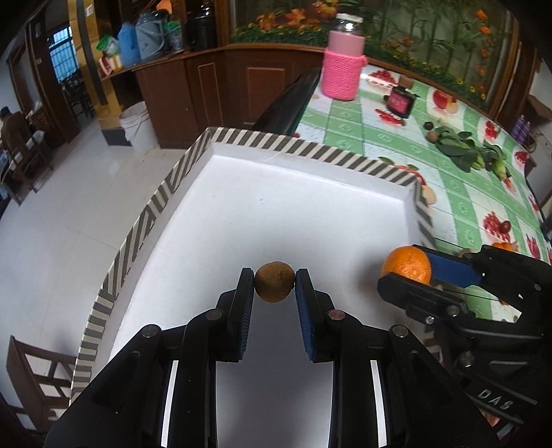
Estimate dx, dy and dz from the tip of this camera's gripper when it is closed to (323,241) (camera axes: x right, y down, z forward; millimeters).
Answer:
(42, -22, 42)

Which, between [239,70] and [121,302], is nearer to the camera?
[121,302]

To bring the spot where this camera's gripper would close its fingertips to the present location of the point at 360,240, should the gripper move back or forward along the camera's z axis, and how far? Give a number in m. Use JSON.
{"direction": "forward", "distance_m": 0.044}

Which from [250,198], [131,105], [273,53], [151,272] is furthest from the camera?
[131,105]

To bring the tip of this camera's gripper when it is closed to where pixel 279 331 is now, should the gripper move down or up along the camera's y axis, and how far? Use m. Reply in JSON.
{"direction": "down", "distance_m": 0.037}

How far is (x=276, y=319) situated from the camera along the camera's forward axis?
13.6 centimetres

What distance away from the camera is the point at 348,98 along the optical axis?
1.164 ft

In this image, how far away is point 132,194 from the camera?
1.214 metres

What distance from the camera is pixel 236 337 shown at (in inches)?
2.81

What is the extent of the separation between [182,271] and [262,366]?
0.091 metres

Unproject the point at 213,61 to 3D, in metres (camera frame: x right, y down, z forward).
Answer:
(-0.354, -0.972, 0.949)

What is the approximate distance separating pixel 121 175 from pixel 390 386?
1825 mm

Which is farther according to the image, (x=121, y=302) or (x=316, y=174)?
(x=316, y=174)

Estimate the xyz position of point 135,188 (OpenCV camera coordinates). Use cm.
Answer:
(-96.0, -25.6, 124.4)

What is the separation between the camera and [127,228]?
1072 millimetres

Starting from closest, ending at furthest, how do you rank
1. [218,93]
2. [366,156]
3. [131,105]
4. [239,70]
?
[366,156] < [239,70] < [218,93] < [131,105]

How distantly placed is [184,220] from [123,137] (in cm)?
197.3

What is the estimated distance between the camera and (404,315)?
136 mm

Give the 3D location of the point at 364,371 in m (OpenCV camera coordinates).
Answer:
(0.027, 0.044, 0.049)

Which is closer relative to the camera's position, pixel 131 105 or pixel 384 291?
pixel 384 291

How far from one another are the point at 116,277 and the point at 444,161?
0.459 metres

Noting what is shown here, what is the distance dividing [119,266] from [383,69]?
2.109 ft

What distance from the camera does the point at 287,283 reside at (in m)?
0.116

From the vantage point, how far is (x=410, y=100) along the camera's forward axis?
1.014 feet

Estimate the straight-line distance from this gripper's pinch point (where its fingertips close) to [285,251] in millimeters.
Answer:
39

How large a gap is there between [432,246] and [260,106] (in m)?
1.360

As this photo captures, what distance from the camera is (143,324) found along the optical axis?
12.3cm
